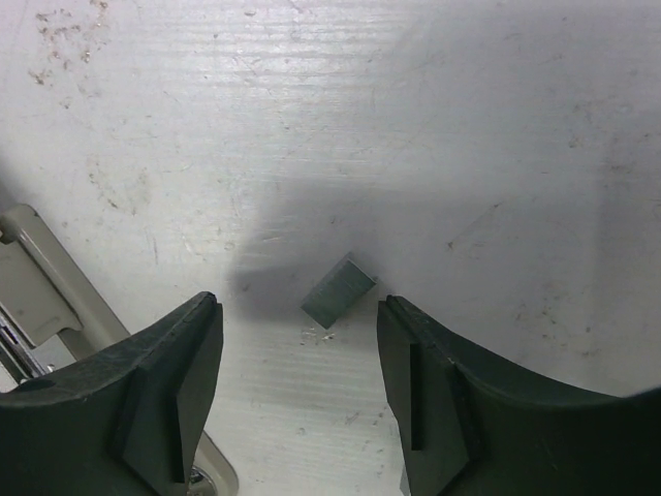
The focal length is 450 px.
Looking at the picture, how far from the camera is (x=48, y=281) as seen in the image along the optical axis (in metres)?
0.16

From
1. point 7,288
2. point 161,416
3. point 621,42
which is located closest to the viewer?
point 161,416

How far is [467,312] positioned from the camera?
0.491 ft

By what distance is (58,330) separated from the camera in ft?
0.51

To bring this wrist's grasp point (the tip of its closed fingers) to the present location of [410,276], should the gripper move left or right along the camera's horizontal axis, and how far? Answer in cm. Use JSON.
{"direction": "right", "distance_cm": 3.7}

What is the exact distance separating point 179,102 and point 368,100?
60 millimetres

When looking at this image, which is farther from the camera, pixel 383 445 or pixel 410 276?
pixel 383 445

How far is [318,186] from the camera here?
0.14 m

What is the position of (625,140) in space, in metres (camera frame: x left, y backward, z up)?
(-0.080, -0.125, 0.029)

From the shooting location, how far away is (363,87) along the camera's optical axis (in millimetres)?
130

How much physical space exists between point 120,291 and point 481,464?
14.6 centimetres

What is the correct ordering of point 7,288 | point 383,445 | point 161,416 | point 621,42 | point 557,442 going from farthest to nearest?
point 383,445, point 7,288, point 621,42, point 161,416, point 557,442

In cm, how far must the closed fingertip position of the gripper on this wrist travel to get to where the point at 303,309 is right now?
0.7

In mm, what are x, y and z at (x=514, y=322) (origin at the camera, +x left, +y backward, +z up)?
(-60, -148, -24)

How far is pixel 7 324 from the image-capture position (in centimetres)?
14.5

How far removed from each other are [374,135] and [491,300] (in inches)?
2.54

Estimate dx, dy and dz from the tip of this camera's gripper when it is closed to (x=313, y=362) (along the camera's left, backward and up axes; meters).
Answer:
(-0.004, -0.017, -0.024)

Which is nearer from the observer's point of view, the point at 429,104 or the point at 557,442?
the point at 557,442

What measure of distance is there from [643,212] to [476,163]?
49 millimetres

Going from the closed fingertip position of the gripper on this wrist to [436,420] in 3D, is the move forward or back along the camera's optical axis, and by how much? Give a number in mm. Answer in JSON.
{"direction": "back", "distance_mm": 61}

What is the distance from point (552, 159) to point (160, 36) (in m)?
0.12

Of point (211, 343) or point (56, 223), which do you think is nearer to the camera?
point (211, 343)

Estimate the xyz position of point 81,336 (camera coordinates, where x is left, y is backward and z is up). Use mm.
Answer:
(96, -166, -34)

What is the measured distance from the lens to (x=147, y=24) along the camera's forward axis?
133 mm

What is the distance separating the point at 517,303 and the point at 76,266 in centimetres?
15.9

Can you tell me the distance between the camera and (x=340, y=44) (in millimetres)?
127

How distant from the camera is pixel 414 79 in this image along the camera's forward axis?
0.13m
